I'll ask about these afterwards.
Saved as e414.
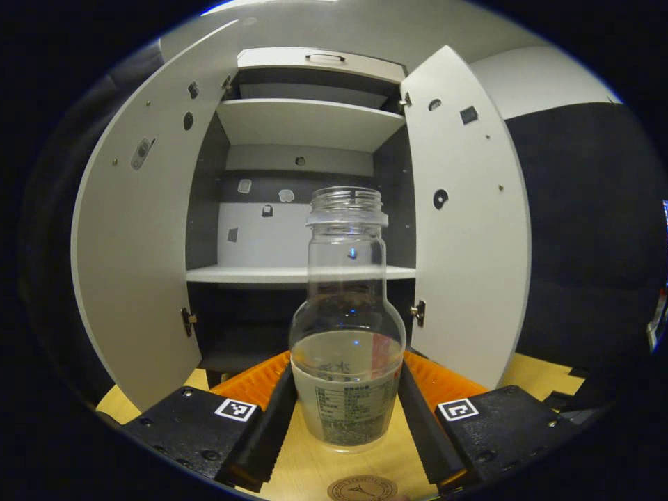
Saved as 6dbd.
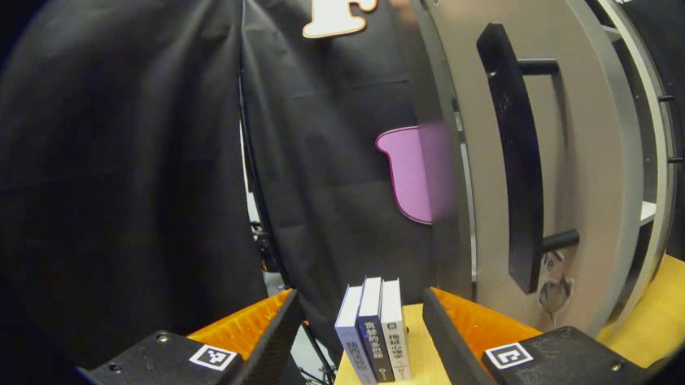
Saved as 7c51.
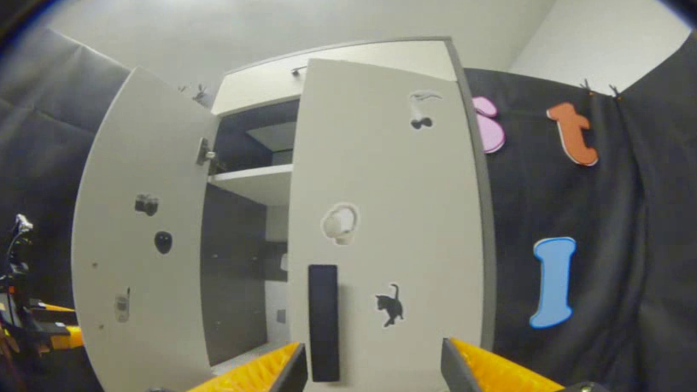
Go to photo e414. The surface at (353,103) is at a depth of 0.595 m.
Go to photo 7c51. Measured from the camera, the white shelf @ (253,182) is 0.569 m away.
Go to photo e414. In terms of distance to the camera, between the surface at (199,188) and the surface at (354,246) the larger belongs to the surface at (199,188).
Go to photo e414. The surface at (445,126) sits 0.317 m from the camera.
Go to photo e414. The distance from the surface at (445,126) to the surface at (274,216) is 0.513 m.
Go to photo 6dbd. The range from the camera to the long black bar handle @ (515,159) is 0.097 m.
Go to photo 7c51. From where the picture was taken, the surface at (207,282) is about 0.511 m away.
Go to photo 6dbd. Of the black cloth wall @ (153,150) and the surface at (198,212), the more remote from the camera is the surface at (198,212).
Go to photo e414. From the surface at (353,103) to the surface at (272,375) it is 0.814 m.
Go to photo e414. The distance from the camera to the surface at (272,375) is 0.105 m.
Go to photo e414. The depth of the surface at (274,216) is 0.629 m.
